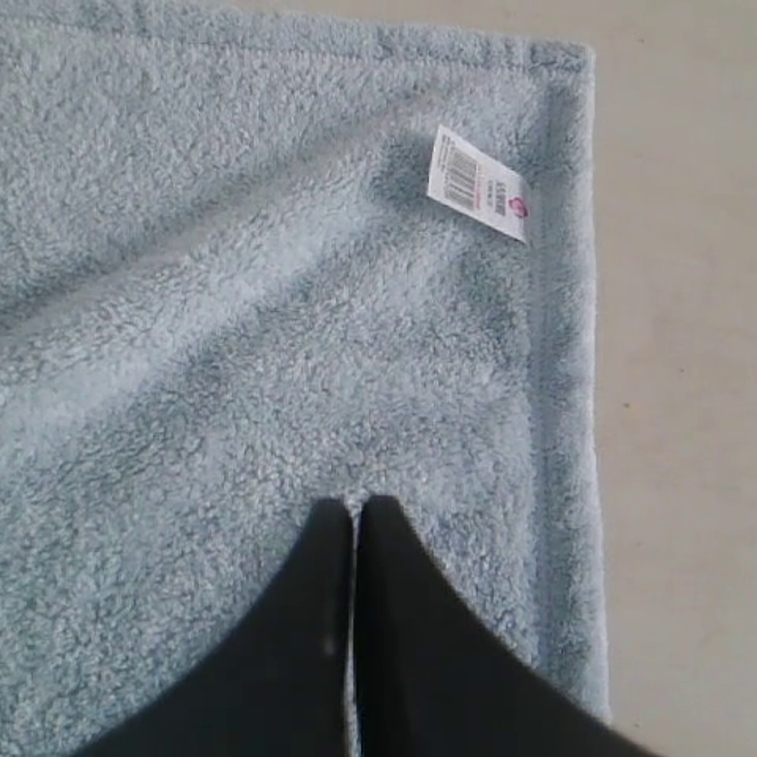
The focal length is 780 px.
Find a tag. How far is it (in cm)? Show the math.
Location: (478, 186)
Edges: (431, 159), (528, 207)
Span in pixels = √((528 - 431)² + (207 - 159)²) = 108 px
True span ≈ 3.9 cm
Distance from the camera = focal length · true span / span in pixels = 780 · 3.9 / 108 = 28.2 cm
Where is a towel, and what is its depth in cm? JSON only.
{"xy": [175, 314], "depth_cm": 24.0}
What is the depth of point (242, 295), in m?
0.246
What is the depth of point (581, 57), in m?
0.299
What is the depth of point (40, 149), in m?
0.252
